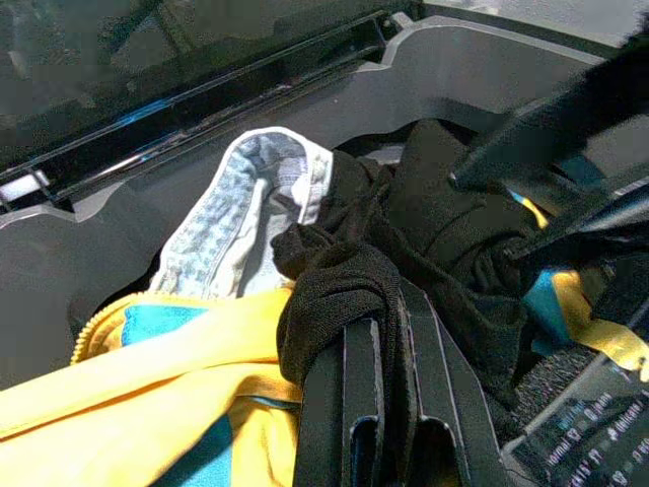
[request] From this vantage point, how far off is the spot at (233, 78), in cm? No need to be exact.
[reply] 32 centimetres
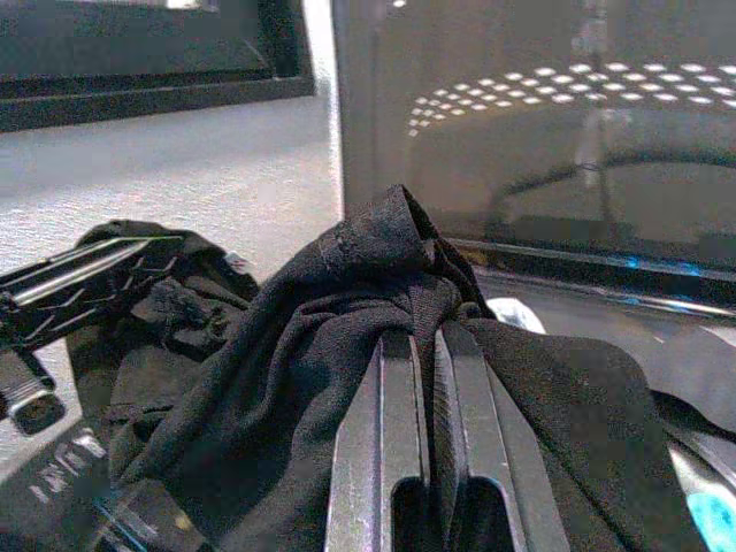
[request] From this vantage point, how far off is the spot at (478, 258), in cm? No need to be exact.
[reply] 42 centimetres
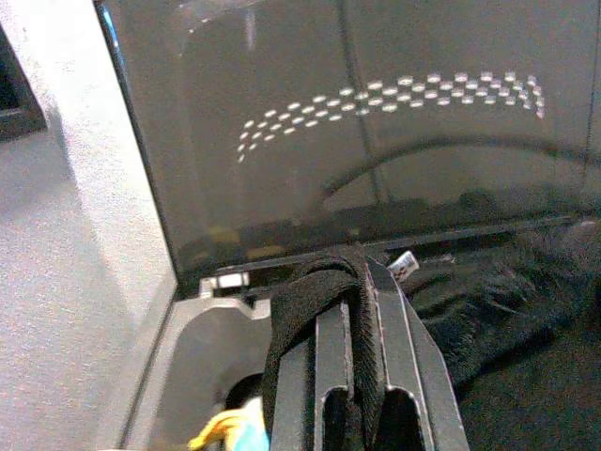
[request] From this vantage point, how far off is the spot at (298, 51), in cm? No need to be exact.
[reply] 29 centimetres
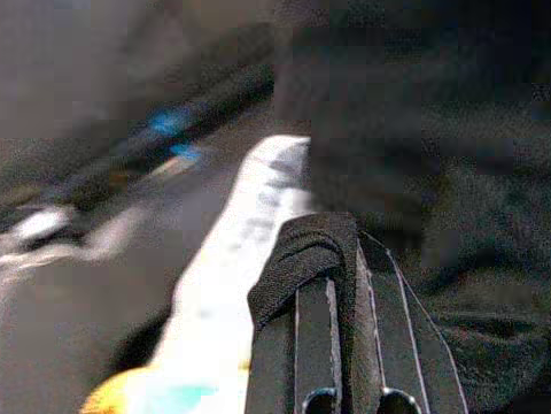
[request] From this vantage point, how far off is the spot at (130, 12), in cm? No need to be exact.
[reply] 27 centimetres
